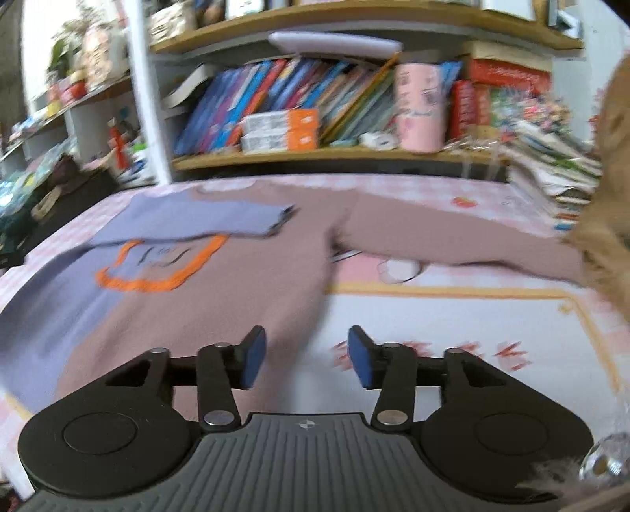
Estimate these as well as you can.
(1) I want to know how far the point at x=313, y=171 is from the camera. [mm] A rough figure will do. Just the number.
Solution: 577
(2) What is the depth value of the point at x=97, y=136 in mm? A rough figure will do. Just the number.
Solution: 744
(3) Looking at this photo, what's the depth of the point at x=309, y=325 in mm? A rough figure will do. Just the number.
Solution: 208
